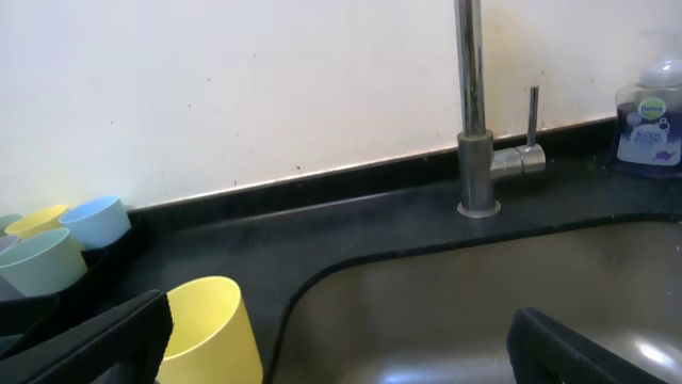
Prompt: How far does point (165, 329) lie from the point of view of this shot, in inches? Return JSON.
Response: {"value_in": 3.8}

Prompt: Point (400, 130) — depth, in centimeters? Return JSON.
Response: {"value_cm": 47.3}

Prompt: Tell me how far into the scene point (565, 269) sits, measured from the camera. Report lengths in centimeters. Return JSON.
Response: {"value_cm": 36.6}

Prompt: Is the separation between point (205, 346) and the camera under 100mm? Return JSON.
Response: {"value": false}

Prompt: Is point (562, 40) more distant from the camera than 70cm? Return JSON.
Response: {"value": false}

